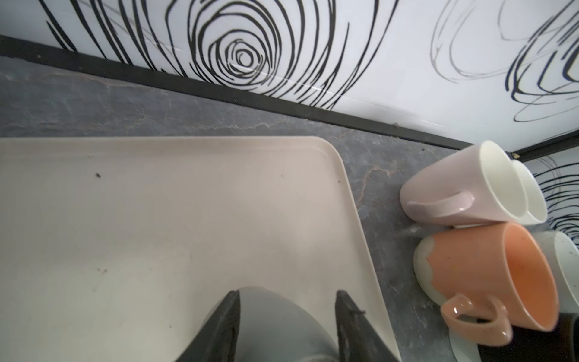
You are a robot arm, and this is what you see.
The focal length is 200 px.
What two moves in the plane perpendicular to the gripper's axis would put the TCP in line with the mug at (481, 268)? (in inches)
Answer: 7.3 inches right, then 2.5 inches down
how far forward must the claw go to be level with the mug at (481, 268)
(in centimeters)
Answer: ~7.4 centimeters
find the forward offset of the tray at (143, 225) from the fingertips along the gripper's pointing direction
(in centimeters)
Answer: ~6.5 centimeters
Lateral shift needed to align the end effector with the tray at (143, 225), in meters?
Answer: 0.109 meters left
